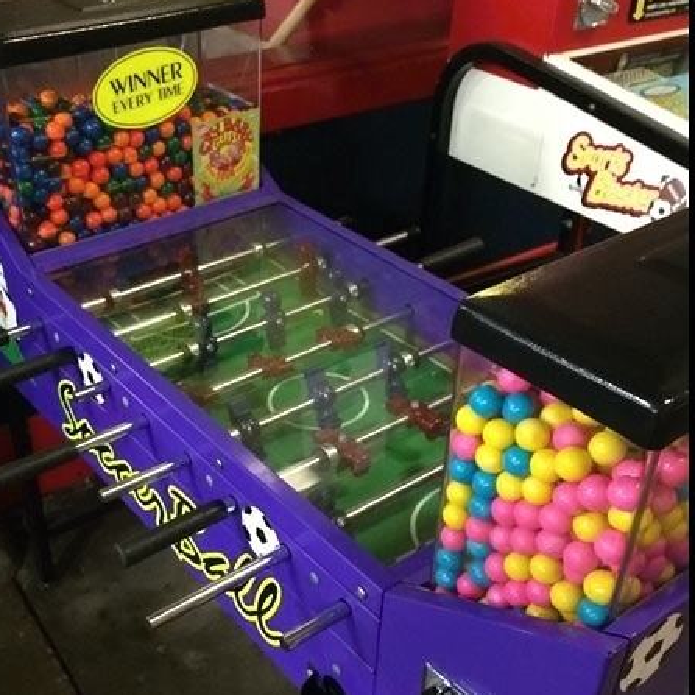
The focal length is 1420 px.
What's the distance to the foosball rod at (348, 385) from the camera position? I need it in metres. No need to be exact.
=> 1.79
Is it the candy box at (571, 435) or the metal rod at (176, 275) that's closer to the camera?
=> candy box
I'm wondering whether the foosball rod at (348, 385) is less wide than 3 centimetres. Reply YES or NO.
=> YES.
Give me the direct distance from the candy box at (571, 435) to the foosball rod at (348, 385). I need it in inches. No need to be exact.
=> 21
